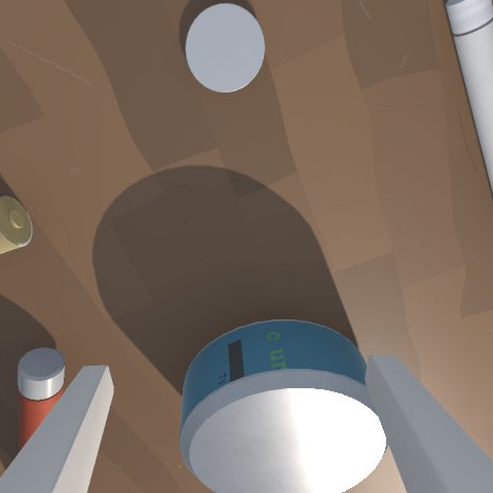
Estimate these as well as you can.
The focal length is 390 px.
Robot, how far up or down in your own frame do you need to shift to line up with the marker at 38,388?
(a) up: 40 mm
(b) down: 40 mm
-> b
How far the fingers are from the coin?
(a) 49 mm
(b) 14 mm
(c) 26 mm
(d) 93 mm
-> d
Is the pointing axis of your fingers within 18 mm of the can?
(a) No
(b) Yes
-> a
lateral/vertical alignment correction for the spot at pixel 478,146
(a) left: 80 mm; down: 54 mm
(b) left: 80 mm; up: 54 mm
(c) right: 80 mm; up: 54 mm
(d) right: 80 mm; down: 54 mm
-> c
